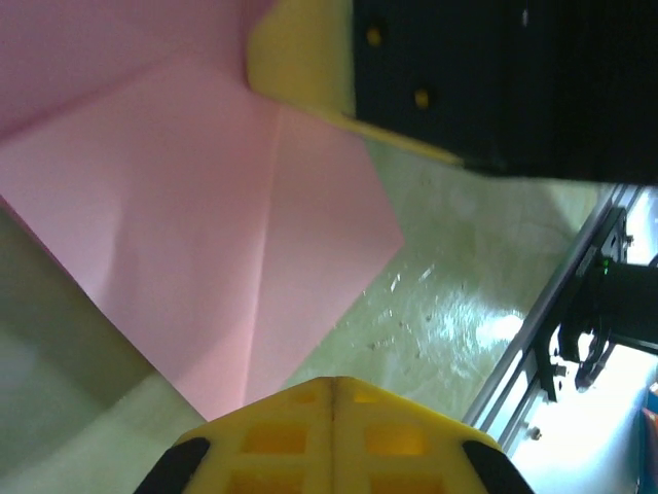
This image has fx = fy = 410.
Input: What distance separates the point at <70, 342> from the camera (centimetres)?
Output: about 9.1 centimeters
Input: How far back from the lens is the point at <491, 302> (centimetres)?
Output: about 23.3 centimeters
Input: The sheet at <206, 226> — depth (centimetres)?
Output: about 11.1 centimeters
